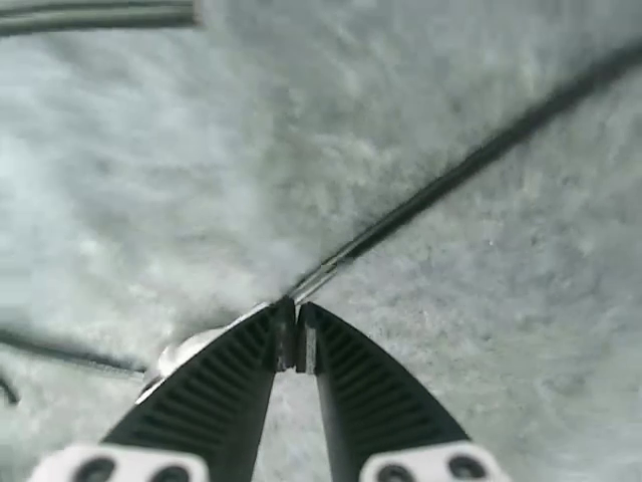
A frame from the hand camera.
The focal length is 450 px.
Q: Say how far the point at (609, 424) is from the point at (138, 327).
Options: 9.6 inches | 6.8 inches
A: 6.8 inches
Q: What is the depth value of the point at (609, 424)?
Options: 10.5 inches | 4.1 inches | 6.6 inches
A: 6.6 inches
Q: What is the depth value of the point at (138, 327)?
Options: 27.7 inches | 13.0 inches | 59.0 inches | 6.1 inches
A: 6.1 inches
Q: Who's closer to the camera, the point at (41, 378) or the point at (354, 82)?
Options: the point at (41, 378) | the point at (354, 82)
A: the point at (354, 82)
Q: depth of the point at (215, 309) relative to the point at (345, 96), how much more
Options: 0.4 inches | 2.4 inches | 0.7 inches | 1.3 inches
A: 1.3 inches
